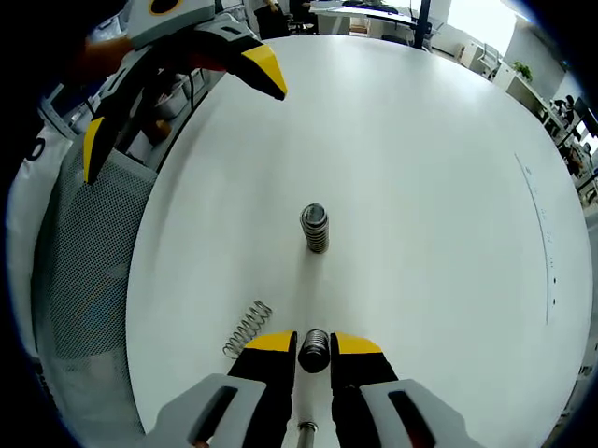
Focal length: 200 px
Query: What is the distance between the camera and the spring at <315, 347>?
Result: ~9.5 cm
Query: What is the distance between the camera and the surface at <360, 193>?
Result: ~17.2 cm
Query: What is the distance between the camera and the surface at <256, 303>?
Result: ~15.0 cm
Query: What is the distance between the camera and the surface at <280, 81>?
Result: ~9.1 cm
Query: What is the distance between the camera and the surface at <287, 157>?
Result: ~19.0 cm
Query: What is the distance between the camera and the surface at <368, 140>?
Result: ~19.1 cm
